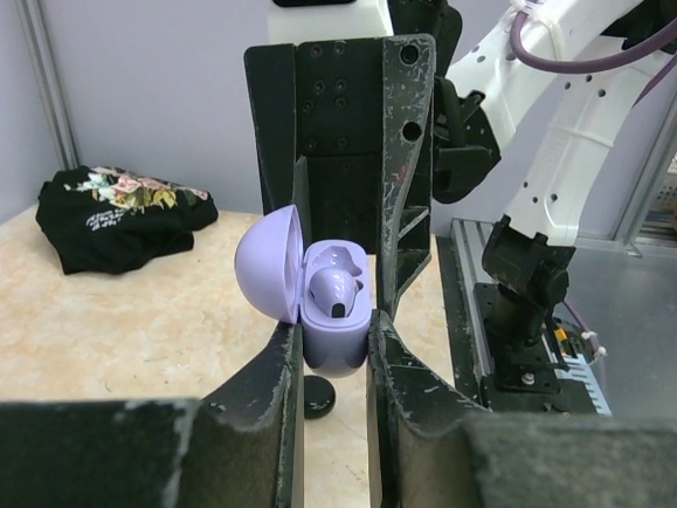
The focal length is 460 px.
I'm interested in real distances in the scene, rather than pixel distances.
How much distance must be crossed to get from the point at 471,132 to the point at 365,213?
14.7 centimetres

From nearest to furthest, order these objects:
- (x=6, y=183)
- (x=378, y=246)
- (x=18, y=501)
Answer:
1. (x=18, y=501)
2. (x=378, y=246)
3. (x=6, y=183)

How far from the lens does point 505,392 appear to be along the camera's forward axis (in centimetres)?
48.6

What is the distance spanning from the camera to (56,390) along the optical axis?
45.5 cm

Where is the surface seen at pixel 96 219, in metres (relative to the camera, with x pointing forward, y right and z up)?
(0.644, -0.344, 0.049)

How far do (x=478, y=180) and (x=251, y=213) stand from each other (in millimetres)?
553

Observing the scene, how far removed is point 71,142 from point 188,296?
47.4 centimetres

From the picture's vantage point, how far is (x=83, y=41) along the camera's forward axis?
75.9 cm

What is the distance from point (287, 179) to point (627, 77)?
36.0 centimetres

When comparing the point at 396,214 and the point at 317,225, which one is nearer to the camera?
the point at 396,214

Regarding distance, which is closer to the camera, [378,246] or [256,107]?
[378,246]

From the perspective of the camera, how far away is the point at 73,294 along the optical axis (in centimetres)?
58.8

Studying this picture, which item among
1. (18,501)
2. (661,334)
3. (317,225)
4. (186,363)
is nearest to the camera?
(18,501)

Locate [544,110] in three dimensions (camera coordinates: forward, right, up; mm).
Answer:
(720, 324, 226)

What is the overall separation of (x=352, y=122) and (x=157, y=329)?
1.410ft

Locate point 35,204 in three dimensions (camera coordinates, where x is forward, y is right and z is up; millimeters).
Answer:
(805, -539, 88)

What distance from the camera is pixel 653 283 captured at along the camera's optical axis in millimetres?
696

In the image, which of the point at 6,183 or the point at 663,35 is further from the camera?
the point at 6,183

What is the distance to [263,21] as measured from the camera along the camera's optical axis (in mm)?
706

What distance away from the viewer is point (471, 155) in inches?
12.32

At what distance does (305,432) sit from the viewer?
43.3 centimetres

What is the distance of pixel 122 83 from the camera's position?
787 mm

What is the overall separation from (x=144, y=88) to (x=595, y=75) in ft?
2.271
